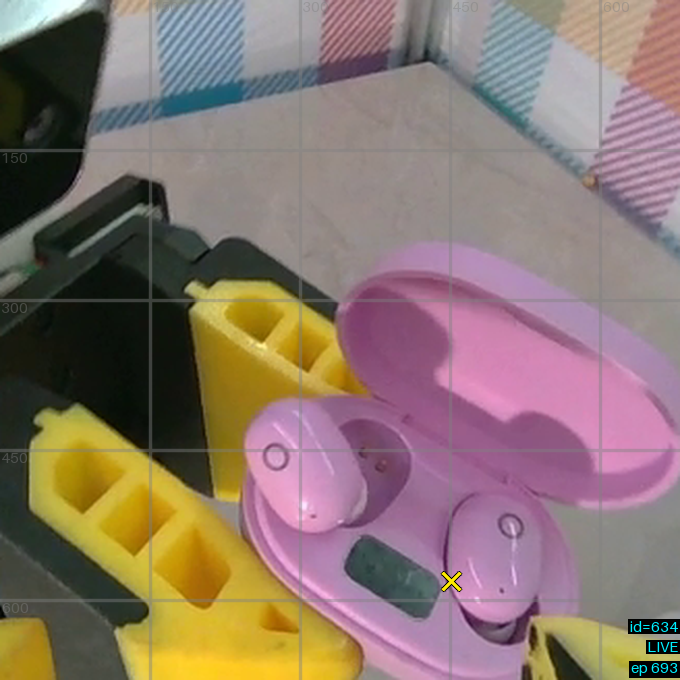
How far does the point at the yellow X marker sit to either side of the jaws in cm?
For the point at the yellow X marker: 2.7 centimetres right.
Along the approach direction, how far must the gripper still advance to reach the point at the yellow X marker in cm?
About 3.3 centimetres along the axis.
